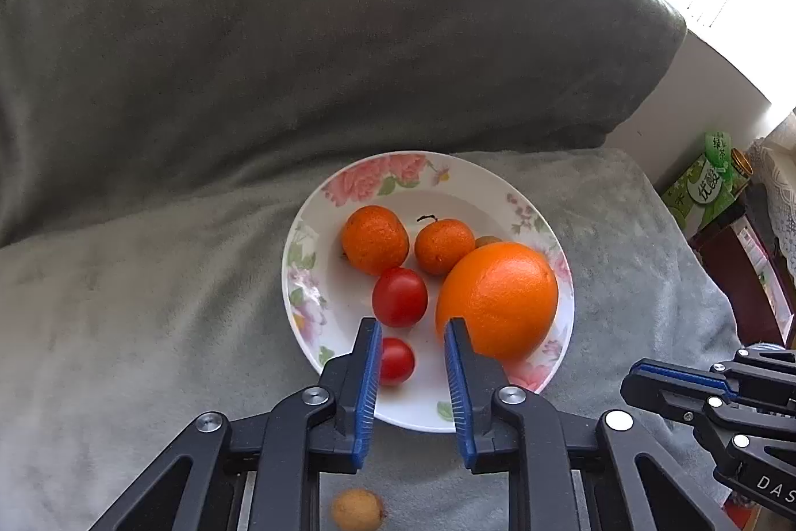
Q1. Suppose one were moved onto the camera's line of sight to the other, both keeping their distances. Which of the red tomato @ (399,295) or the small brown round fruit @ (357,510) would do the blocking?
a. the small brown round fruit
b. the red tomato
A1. a

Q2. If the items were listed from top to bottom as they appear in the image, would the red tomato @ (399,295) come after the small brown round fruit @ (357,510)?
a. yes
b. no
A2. b

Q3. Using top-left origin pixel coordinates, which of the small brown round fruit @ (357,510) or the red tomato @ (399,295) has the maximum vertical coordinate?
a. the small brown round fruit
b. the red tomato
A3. a

